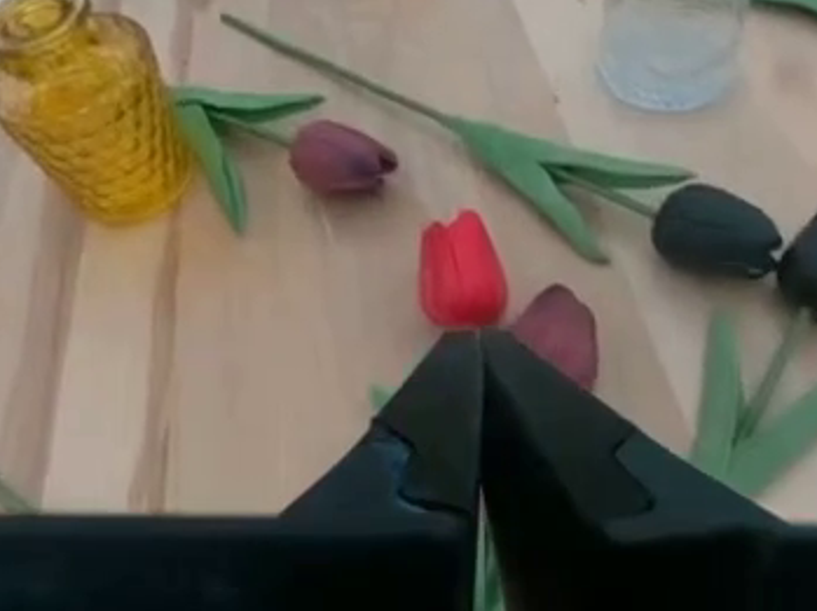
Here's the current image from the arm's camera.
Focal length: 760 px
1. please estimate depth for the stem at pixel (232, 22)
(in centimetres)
~44.3 cm.
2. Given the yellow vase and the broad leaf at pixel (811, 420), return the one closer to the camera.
The broad leaf.
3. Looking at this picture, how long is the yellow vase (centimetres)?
~10.8 cm.
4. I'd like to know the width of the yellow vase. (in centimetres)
~6.9 cm.
